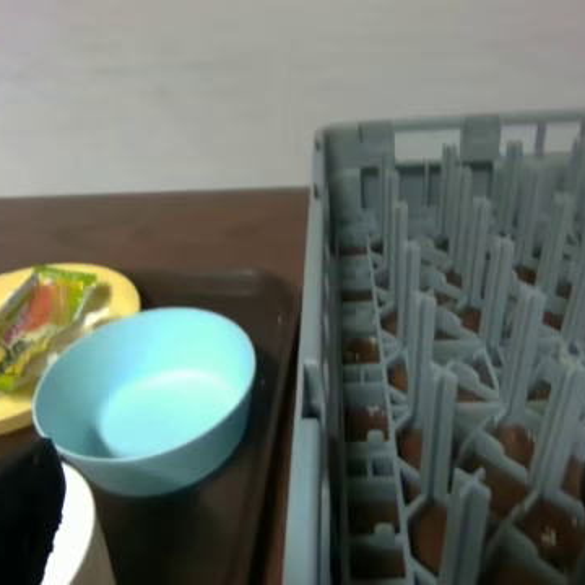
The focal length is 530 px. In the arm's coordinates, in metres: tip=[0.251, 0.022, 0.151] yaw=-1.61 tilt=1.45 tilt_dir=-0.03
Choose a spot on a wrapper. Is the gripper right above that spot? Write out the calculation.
Wrapper: pixel (17, 332)
Going straight down, the gripper lands: below the picture
Error right in the picture ≈ -0.210 m
Error up in the picture ≈ 0.222 m
Picture right, in the arm's axes = (cos(yaw), sin(yaw)) = (cos(-1.61), sin(-1.61)) = (-0.039, -0.999)
Picture up, in the arm's axes = (-sin(yaw), cos(yaw)) = (0.999, -0.039)
Move = error right · picture right + error up · picture up = -0.210 · (-0.039, -0.999) + 0.222 · (0.999, -0.039) = (0.230, 0.201) m
New position = tip + move = (0.251, 0.022) + (0.230, 0.201) = (0.481, 0.223) m
Length of the move = √(0.230² + 0.201²) = 0.305 m
Lined up (within 0.02 m)? 0.305 ≥ 0.02, so no
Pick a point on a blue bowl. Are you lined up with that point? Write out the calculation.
Blue bowl: pixel (148, 398)
Going straight down, the gripper lands: below the picture
Error right in the picture ≈ -0.116 m
Error up in the picture ≈ 0.181 m
Picture right, in the arm's axes = (cos(yaw), sin(yaw)) = (cos(-1.61), sin(-1.61)) = (-0.039, -0.999)
Picture up, in the arm's axes = (-sin(yaw), cos(yaw)) = (0.999, -0.039)
Move = error right · picture right + error up · picture up = -0.116 · (-0.039, -0.999) + 0.181 · (0.999, -0.039) = (0.185, 0.109) m
New position = tip + move = (0.251, 0.022) + (0.185, 0.109) = (0.436, 0.131) m
Length of the move = √(0.185² + 0.109²) = 0.215 m
Lined up (within 0.02 m)? 0.215 ≥ 0.02, so no
